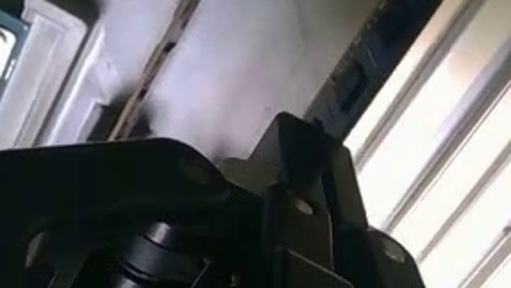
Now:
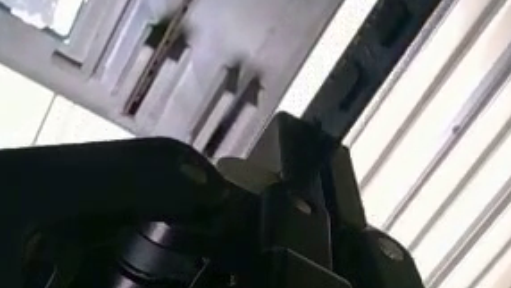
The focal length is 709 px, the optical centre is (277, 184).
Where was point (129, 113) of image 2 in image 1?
hidden
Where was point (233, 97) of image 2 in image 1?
hidden
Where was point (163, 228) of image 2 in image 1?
on the gripper
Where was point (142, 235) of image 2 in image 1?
on the gripper
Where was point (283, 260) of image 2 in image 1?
on the gripper
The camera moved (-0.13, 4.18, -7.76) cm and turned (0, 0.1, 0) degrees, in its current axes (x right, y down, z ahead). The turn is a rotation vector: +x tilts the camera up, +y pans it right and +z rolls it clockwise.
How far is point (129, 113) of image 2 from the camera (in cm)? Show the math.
Match in image 1: hidden, so can't triangulate
Depth ≈ 28.4 cm
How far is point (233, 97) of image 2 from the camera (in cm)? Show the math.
Match in image 1: hidden, so can't triangulate
Depth ≈ 27.9 cm
